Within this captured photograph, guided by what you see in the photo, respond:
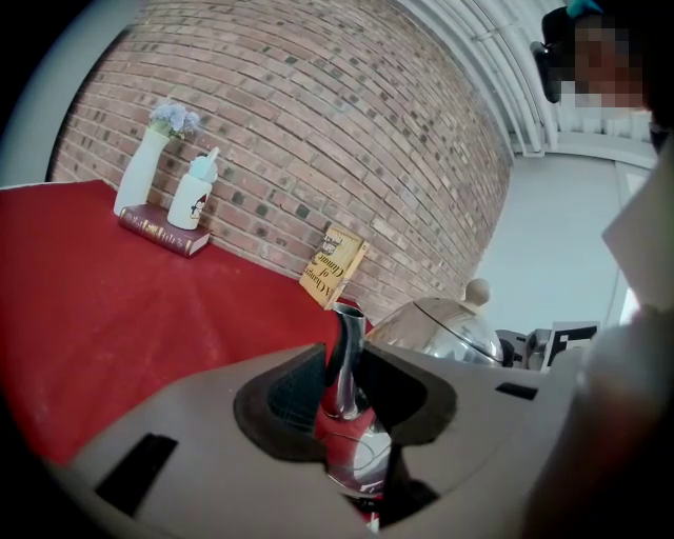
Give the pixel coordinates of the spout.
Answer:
(349, 338)

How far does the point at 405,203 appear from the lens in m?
0.627

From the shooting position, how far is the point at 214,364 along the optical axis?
151 millimetres

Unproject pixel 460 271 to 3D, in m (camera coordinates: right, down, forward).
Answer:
(0.847, 0.018, 0.950)

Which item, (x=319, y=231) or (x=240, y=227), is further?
(x=319, y=231)

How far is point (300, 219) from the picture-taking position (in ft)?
1.684

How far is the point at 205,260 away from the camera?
0.334 metres

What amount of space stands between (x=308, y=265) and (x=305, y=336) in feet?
0.977

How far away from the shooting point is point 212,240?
0.429 meters

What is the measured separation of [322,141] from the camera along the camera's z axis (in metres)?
0.443

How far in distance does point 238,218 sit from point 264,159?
0.662 feet

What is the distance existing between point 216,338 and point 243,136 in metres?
0.544

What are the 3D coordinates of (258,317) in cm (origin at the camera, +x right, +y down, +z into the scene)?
(-15.8, 9.7, 29.0)

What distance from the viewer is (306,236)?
1.771ft

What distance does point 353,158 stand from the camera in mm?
494

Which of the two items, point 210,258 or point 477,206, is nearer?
point 210,258

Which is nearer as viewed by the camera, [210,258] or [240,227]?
[210,258]

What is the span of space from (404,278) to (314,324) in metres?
0.562
